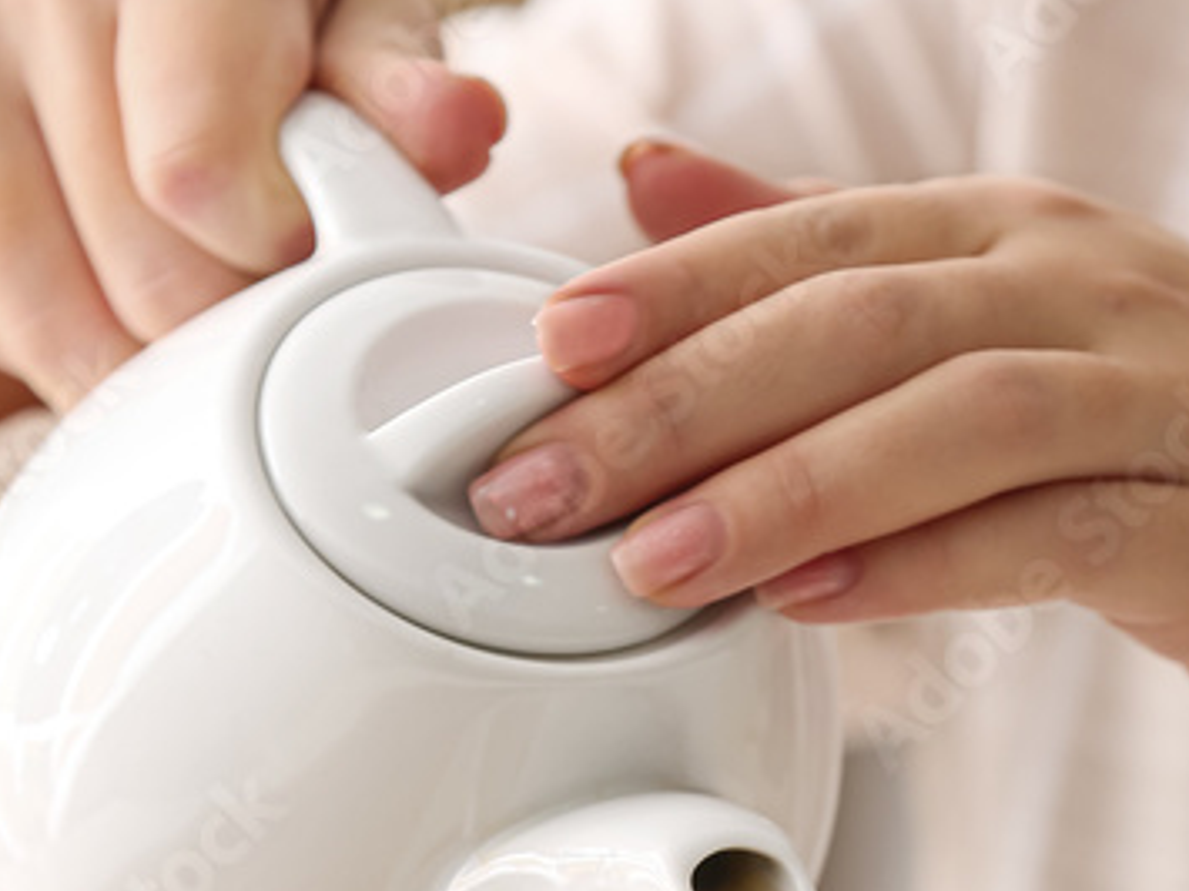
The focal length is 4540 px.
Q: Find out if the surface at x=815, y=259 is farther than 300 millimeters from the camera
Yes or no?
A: Yes.
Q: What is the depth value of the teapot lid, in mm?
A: 587 millimeters.
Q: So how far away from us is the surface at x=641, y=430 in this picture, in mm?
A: 594 millimeters.
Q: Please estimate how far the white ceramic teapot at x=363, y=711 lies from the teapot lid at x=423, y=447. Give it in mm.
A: 36 millimeters.
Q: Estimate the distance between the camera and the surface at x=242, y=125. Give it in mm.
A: 632 millimeters.
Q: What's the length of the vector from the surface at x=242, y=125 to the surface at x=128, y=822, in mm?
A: 105 millimeters.
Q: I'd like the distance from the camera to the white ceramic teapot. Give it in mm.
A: 582 millimeters.
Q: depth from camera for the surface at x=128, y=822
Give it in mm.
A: 599 millimeters.
